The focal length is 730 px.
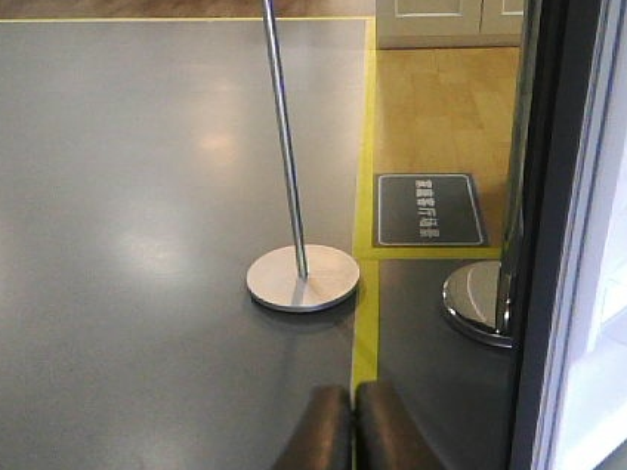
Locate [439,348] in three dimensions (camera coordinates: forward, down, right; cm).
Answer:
(154.0, 24.1, 26.9)

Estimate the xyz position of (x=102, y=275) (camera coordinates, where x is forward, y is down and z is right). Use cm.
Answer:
(189.2, 10.4, -53.4)

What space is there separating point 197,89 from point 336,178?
108.6 centimetres

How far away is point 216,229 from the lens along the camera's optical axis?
2058mm

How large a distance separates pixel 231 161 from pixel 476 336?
1192 millimetres

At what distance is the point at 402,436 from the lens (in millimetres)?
97

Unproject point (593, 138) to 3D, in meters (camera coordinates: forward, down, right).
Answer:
(0.768, -0.103, 0.297)

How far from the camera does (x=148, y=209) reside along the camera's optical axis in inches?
86.51

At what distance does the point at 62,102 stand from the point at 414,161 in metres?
1.558

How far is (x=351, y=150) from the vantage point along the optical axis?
248.8 cm

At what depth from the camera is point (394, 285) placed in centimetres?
175.8

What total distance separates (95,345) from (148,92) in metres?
1.723

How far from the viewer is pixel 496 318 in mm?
1561

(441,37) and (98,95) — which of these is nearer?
(98,95)

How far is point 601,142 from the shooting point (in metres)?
0.769

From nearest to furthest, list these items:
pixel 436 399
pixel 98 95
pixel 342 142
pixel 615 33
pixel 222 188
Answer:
pixel 615 33
pixel 436 399
pixel 222 188
pixel 342 142
pixel 98 95

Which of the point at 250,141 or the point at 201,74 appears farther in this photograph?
the point at 201,74

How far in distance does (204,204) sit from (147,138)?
0.625 m

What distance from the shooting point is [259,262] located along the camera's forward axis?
182.9 cm

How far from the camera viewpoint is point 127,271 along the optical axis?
1.899 metres

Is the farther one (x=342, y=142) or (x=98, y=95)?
(x=98, y=95)

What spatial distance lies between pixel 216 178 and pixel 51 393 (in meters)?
1.010

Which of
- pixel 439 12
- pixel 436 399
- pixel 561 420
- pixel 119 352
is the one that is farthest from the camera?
pixel 439 12
